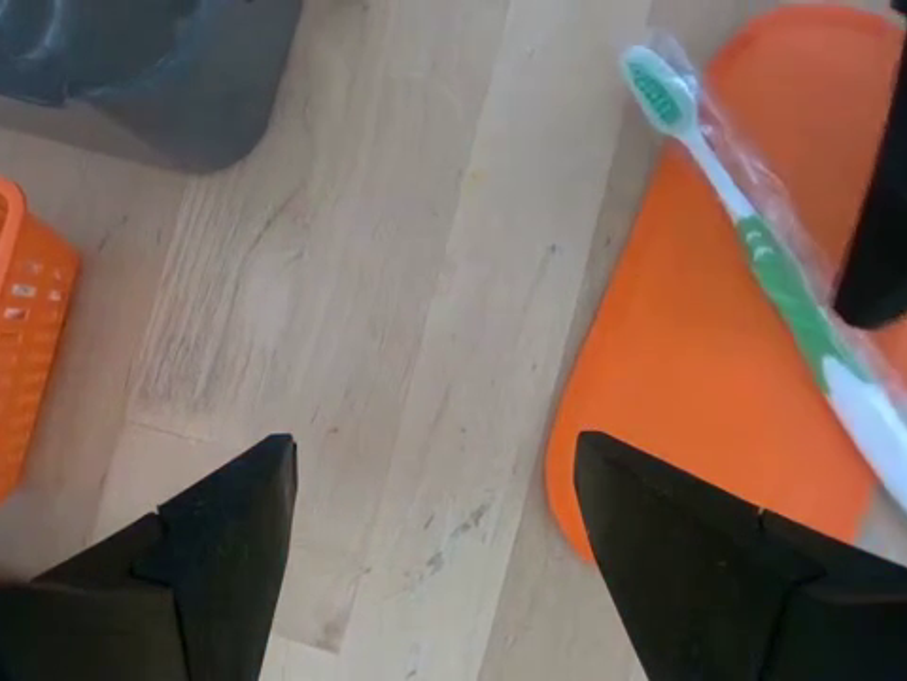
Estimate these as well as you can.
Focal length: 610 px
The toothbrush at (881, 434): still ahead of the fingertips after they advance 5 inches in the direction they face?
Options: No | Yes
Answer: No
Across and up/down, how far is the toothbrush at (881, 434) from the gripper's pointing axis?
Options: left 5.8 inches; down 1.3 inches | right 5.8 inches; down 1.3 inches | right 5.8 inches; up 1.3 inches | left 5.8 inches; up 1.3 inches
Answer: right 5.8 inches; down 1.3 inches
